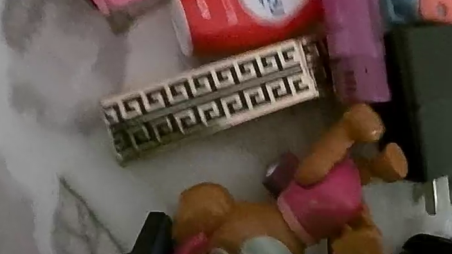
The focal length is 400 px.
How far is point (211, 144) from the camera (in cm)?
13.1
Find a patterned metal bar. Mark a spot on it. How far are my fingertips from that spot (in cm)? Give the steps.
Where the fingertips would meet: pixel (246, 225), depth ≈ 13.1 cm
Patterned metal bar: pixel (225, 93), depth ≈ 11.8 cm
Ahead = object depth − fingertip depth = 11.8 − 13.1 = -1.3 cm
Right of the fingertips ≈ -0.6 cm
Down from the fingertips ≈ -4.3 cm
Total distance = √(ahead² + right² + down²) = √((-1.3)² + (-0.6)² + (-4.3)²) = 4.5 cm
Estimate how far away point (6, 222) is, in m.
0.114
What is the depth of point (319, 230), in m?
0.102
